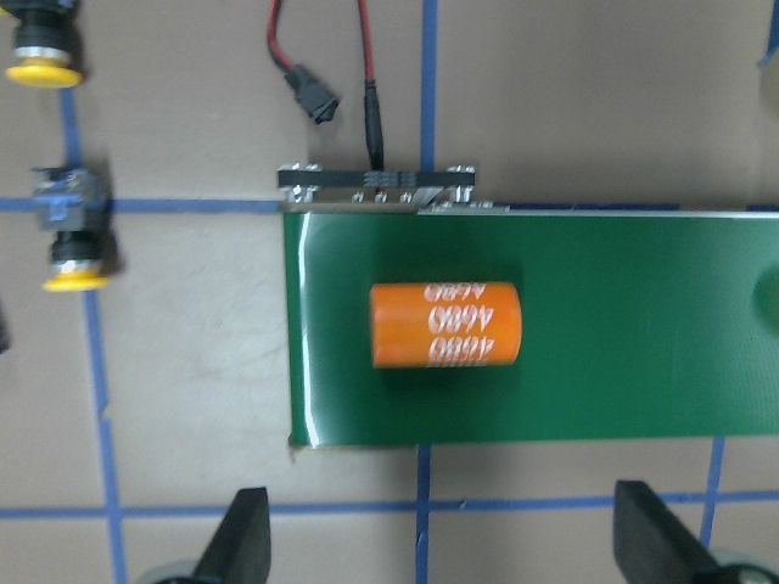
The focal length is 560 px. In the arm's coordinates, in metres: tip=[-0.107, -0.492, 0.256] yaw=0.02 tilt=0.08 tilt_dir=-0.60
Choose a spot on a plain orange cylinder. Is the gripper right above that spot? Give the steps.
Plain orange cylinder: pixel (436, 323)
Going straight down, the gripper lands at: (398, 355)
Gap right in the picture ≈ 0.021 m
Gap up in the picture ≈ 0.018 m
Picture right, in the arm's axes = (cos(yaw), sin(yaw)) = (cos(0.02), sin(0.02)) = (1.000, 0.020)
Picture up, in the arm's axes = (-sin(yaw), cos(yaw)) = (-0.020, 1.000)
Move = gap right × picture right + gap up × picture up = 0.021 × (1.000, 0.020) + 0.018 × (-0.020, 1.000) = (0.021, 0.018) m
New position = tip + move = (-0.107, -0.492) + (0.021, 0.018) = (-0.086, -0.474) m
Length of the move = √(0.021² + 0.018²) = 0.028 m
Lined up (within 0.02 m)? 0.028 ≥ 0.02, so no
